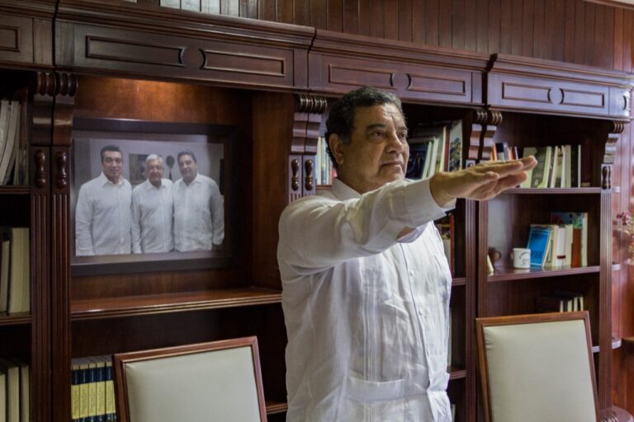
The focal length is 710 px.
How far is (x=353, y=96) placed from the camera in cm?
165

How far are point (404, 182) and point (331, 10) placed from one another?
6.07ft

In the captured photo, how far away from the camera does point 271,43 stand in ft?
8.19

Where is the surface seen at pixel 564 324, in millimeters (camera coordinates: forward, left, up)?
(2215, -773, -355)

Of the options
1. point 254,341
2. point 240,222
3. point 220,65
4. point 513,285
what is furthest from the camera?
point 513,285

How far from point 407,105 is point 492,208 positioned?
2.59ft

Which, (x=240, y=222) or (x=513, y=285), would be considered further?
(x=513, y=285)

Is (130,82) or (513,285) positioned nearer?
(130,82)

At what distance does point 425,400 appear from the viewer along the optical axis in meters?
1.53

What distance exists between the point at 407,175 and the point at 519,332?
1204mm

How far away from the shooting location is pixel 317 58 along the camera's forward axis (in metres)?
2.61

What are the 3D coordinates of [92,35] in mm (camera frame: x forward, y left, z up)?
(2168, 689, 537)

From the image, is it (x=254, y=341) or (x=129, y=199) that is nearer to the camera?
(x=254, y=341)

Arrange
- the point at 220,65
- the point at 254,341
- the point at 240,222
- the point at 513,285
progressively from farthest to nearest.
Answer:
the point at 513,285
the point at 240,222
the point at 220,65
the point at 254,341

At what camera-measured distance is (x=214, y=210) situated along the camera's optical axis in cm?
278

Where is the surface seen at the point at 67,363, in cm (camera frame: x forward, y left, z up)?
(220, 77, -47)

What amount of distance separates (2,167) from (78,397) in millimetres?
795

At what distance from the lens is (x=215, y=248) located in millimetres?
2779

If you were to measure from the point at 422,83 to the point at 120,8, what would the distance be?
49.0 inches

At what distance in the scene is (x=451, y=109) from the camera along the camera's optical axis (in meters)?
3.11

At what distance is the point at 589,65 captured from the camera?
3.72 meters

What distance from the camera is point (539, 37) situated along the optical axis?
354 centimetres

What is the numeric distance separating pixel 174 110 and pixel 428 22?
1.22 m
